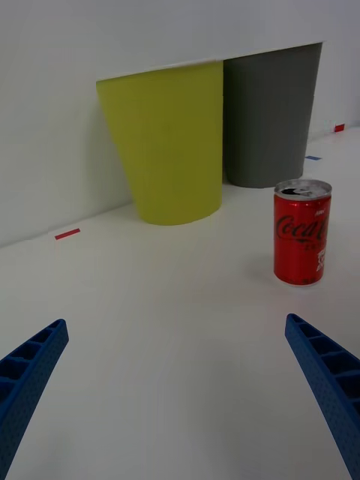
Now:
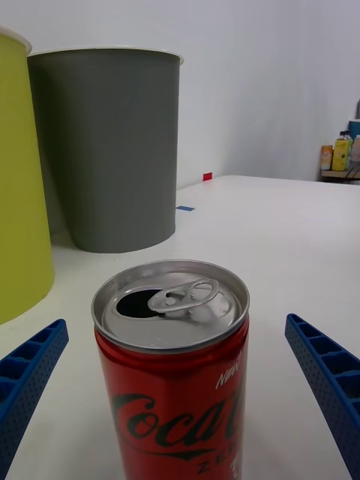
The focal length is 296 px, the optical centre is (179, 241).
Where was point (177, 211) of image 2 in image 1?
[305, 160]
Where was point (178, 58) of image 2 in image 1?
[321, 43]
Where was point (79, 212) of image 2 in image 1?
[237, 159]
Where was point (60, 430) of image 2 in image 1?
[241, 255]
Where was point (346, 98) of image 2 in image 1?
out of view
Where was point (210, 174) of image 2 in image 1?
[342, 125]
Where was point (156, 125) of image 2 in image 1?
[298, 97]
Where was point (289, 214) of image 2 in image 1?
out of view
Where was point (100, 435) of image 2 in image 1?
[259, 258]
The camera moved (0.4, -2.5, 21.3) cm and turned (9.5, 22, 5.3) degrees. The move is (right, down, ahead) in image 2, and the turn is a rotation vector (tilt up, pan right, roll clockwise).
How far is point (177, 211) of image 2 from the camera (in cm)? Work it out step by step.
Match in image 1: (305, 160)
Lens distortion: small
With the camera's turn undone = (305, 160) rotated by (-9.5, -22, -5.3) degrees = (178, 210)
Shift in x = 178 - 177 = 1 px, too small to triangulate
Estimated depth ~ 54.5 cm
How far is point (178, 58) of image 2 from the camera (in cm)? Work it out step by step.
Match in image 1: (321, 43)
Lens distortion: small
With the camera's turn undone = (321, 43) rotated by (-9.5, -22, -5.3) degrees = (178, 115)
Shift in y = 115 - 58 = 57 px
Pixels from centre = 115 - 241 = -126 px
Depth = (focal length * move down - pixels from centre * move ahead) / shift = (296 * (-2.5) - (-126) * 21.3) / 57 = (-740 - (-2683.8)) / 57 = 1943.8 / 57 = 34.1 cm
